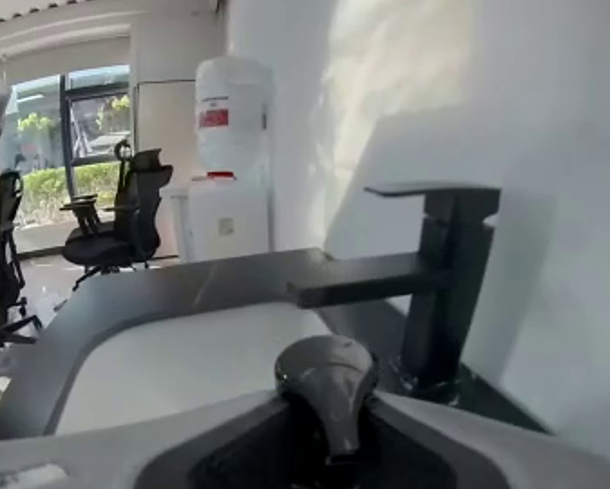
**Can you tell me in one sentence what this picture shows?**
A white basin with a black faucet sits in a dark countertop, with a water dispenser, black office chairs and a window in the background.

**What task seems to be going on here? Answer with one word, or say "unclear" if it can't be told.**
Unclear

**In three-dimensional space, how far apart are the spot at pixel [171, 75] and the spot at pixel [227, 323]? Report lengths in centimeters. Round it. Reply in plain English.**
It comes to 354 cm.

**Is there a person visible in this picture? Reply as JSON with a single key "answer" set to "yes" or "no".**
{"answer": "no"}

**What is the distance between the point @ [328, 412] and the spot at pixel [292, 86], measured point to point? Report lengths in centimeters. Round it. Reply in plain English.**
Estimated: 79 cm.

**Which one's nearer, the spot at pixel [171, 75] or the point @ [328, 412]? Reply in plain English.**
The point @ [328, 412] is closest.

